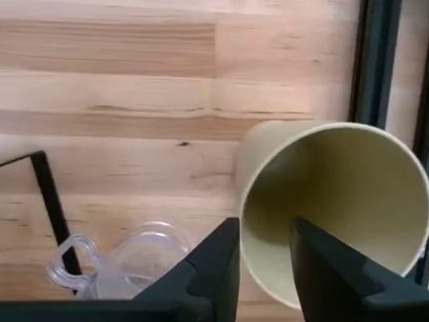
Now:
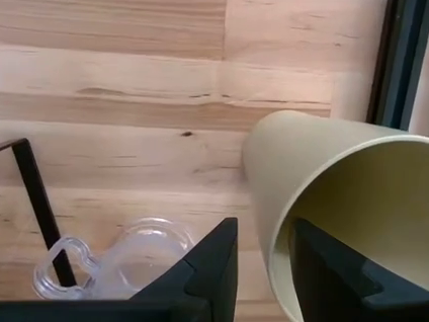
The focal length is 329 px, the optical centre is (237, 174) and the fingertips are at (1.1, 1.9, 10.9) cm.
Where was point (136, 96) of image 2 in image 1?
[138, 111]
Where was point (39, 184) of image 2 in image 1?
[54, 192]
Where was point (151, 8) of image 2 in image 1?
[151, 35]
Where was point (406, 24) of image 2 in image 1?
[375, 40]
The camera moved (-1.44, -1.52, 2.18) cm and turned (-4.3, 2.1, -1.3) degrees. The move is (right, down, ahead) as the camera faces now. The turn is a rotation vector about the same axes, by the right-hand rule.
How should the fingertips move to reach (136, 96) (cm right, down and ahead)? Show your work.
Same point in image 1: (138, 111)
Lens distortion: small
Corrected for the turn = (138, 111) rotated by (4.3, -2.1, 1.3) degrees = (125, 82)
Disparity in y = 82 - 96 = -14 px
Pixels from centre = 82 - 174 = -92 px
Depth = (focal length * move down - pixels from centre * move ahead) / disparity = (329 * (-1.52) - (-92) * 2.18) / (-14) = (-500.08 - (-200.56)) / (-14) = -299.52 / (-14) = 21.4 cm
Right of the camera = (x - centre x) * depth / focal length = (136 - 237) * 21.4 / 329 = -6.6 cm
Down from the camera = (y - centre y) * depth / focal length = (96 - 174) * 21.4 / 329 = -5.1 cm
From the fingertips = (right, down, depth) - fingertips = (-6.6, -5.1, 21.4) - (1.1, 1.9, 10.9) = (-7.7, -7.0, 10.5) cm
Is that point where the fingertips would close? no
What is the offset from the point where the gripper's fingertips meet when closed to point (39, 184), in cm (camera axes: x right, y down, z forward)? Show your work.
Same point in image 1: (54, 192)
Lens distortion: small
Corrected for the turn = (54, 192) rotated by (4.3, -2.1, 1.3) degrees = (38, 163)
Disparity in y = 163 - 184 = -21 px
Pixels from centre = 163 - 174 = -11 px
Depth = (focal length * move down - pixels from centre * move ahead) / disparity = (329 * (-1.52) - (-11) * 2.18) / (-21) = (-500.08 - (-23.98)) / (-21) = -476.1 / (-21) = 22.7 cm
Right of the camera = (x - centre x) * depth / focal length = (39 - 237) * 22.7 / 329 = -13.7 cm
Down from the camera = (y - centre y) * depth / focal length = (184 - 174) * 22.7 / 329 = 0.7 cm
From the fingertips = (right, down, depth) - fingertips = (-13.7, 0.7, 22.7) - (1.1, 1.9, 10.9) = (-14.8, -1.2, 11.8) cm
Is that point where the fingertips would close? no
